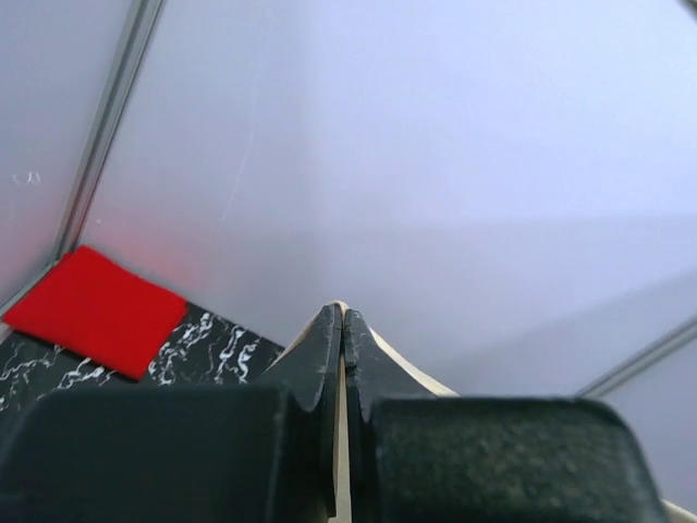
1. Camera-to-point at (645, 338) range, in inches?
37.8 in.
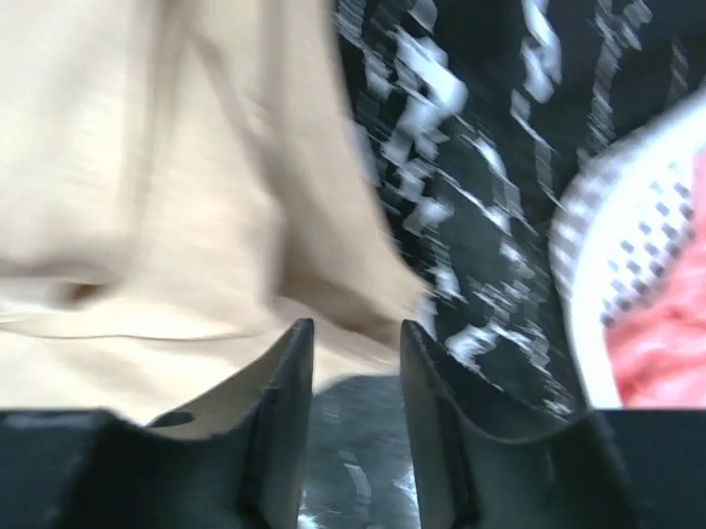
2. Camera-to-point at (261, 187) range, in inches?
9.4 in.
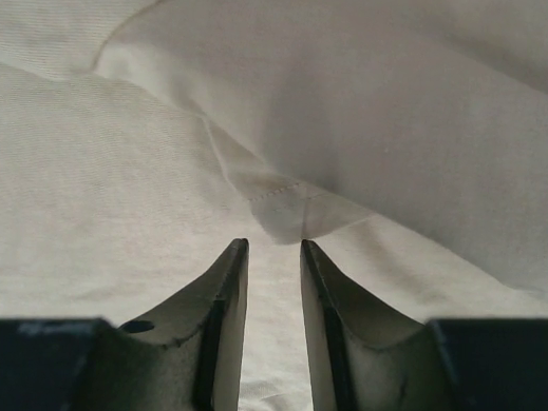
3. Camera-to-tan t-shirt at (95, 150) range, in inches?
6.1 in.
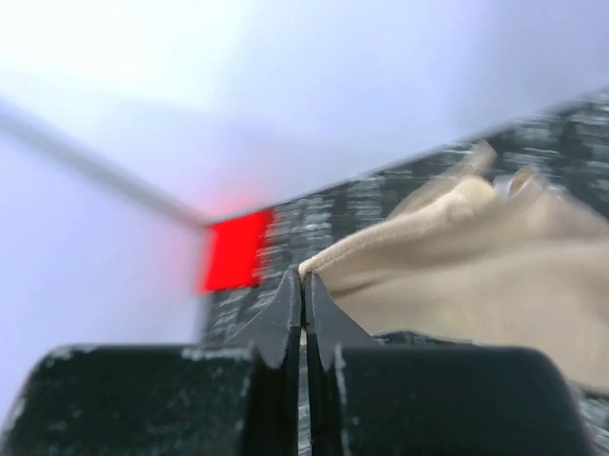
4. Camera-to-point at (40, 218) range, in inches?
32.2 in.
